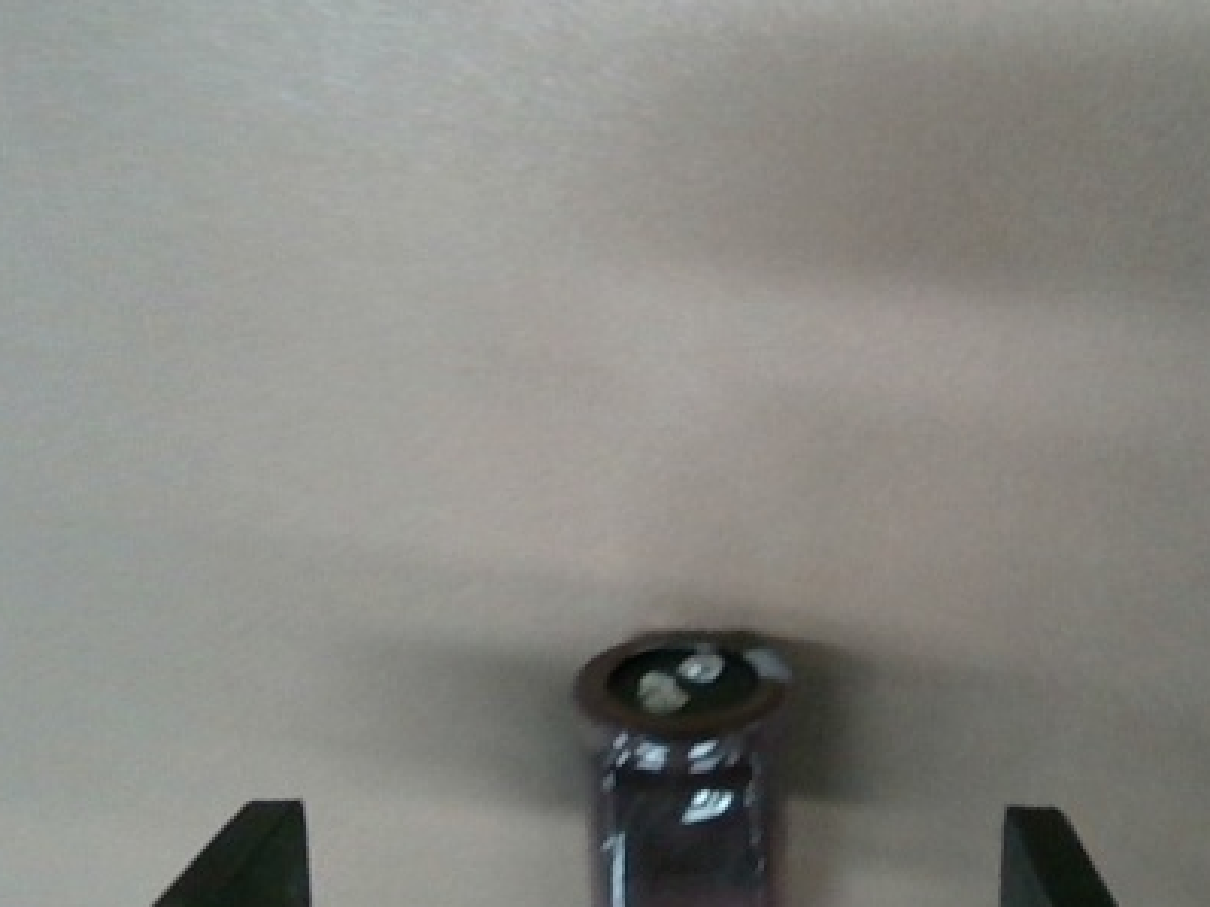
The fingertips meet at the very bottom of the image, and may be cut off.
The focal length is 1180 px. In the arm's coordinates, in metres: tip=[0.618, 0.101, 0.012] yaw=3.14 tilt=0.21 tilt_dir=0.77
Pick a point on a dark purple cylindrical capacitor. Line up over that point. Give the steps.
Dark purple cylindrical capacitor: pixel (689, 899)
Where the gripper would land: (654, 869)
Error right in the picture ≈ 0.007 m
Error up in the picture ≈ 0.000 m
Picture right, in the arm's axes = (cos(yaw), sin(yaw)) = (cos(3.14), sin(3.14)) = (-1.000, 0.002)
Picture up, in the arm's axes = (-sin(yaw), cos(yaw)) = (-0.002, -1.000)
Move = error right × picture right + error up × picture up = 0.007 × (-1.000, 0.002) + 0.000 × (-0.002, -1.000) = (-0.007, 0.000) m
Goal = tip + move = (0.618, 0.101) + (-0.007, 0.000) = (0.611, 0.101) m
Distance to move = √((-0.007)² + 0.000²) = 0.007 m
Lined up to begin with (within 0.02 m)? 0.007 < 0.02, so yes
